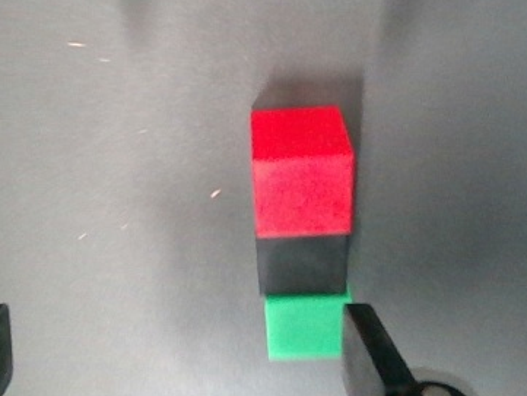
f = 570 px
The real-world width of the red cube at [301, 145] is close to 1.3 inches.
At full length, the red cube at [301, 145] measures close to 1.8 inches.
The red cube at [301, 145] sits 7.3 inches from the camera.
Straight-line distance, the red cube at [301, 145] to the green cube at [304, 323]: 2.9 inches.
